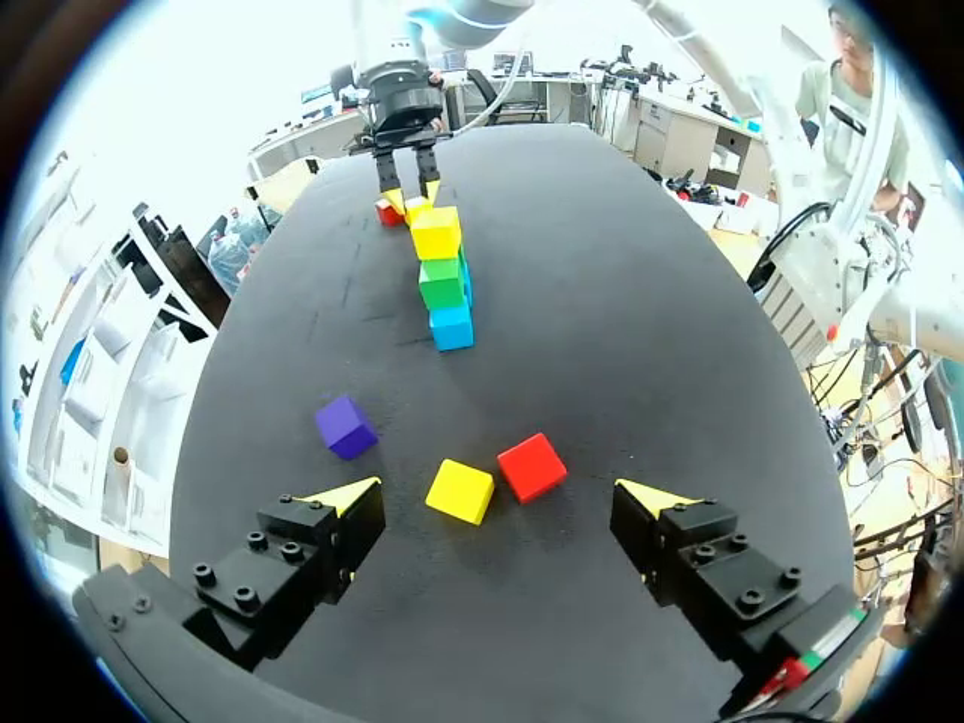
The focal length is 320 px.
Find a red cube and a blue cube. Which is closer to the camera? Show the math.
Red cube: at (530, 466), depth ≈ 17.8 cm
Blue cube: at (449, 324), depth ≈ 23.7 cm
Compare the depths: 17.8 < 23.7
Closer to the camera: red cube
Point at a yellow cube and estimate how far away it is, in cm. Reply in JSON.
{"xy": [460, 493], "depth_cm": 17.1}
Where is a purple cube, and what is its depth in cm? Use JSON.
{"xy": [347, 430], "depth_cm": 19.5}
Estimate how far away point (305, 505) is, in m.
0.071
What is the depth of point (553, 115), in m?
2.140
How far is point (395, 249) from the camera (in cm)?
34.6
